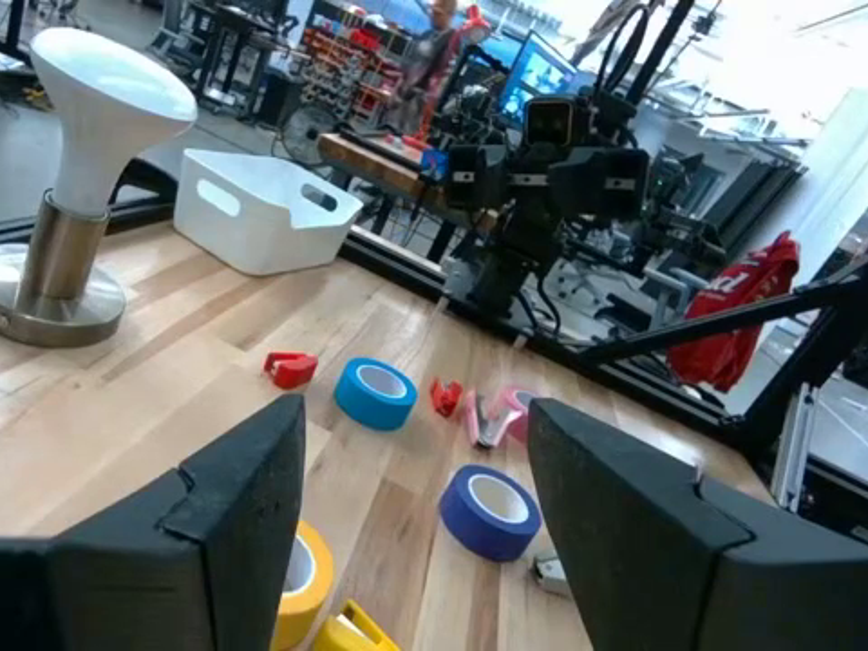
Q1. Between the blue tape roll seen at <489, 507> and the yellow roll seen at <311, 559>, what's closest to the camera? Reply in plain English.
A1. In the comparison between the blue tape roll seen at <489, 507> and the yellow roll seen at <311, 559>, the closer to the camera is the yellow roll.

Q2. To pick up the blue tape roll seen at <489, 507>, how wide is it across (cm)? Reply in plain English.
A2. For the blue tape roll seen at <489, 507>, the width is 6.0 centimeters.

